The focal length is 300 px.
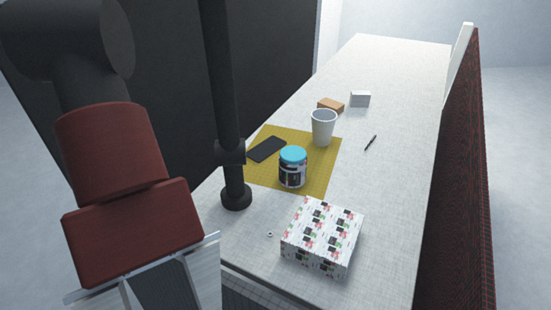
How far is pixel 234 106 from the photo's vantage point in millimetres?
642

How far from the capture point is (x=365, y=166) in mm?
952

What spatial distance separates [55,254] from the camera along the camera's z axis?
5.563 feet

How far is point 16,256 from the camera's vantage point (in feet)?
5.547

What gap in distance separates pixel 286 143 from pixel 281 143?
17mm

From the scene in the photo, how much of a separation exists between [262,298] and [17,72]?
737mm

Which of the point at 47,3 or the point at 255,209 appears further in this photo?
the point at 255,209

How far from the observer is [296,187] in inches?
34.15

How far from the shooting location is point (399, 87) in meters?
1.410

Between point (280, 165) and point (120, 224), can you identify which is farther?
point (280, 165)

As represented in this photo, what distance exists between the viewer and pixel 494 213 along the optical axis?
191.4 centimetres

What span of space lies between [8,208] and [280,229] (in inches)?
85.81

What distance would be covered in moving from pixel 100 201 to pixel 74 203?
2.199m

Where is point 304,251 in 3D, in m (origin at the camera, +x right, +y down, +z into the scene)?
(0.062, 0.210, 0.644)

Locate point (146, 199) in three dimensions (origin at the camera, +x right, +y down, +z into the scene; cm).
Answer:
(-9.9, 3.4, 22.7)

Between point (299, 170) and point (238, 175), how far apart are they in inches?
7.02

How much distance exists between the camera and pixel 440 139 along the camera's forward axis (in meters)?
1.721

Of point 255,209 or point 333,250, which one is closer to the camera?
point 333,250

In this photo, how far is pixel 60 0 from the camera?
0.746ft

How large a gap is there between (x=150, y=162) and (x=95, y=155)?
3.7 centimetres

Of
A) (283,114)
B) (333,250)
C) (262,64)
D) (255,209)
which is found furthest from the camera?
(262,64)

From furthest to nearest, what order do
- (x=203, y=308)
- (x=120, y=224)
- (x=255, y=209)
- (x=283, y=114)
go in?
(x=283, y=114) > (x=255, y=209) > (x=203, y=308) > (x=120, y=224)

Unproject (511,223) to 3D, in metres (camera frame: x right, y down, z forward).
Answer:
(1.477, 0.429, 1.851)
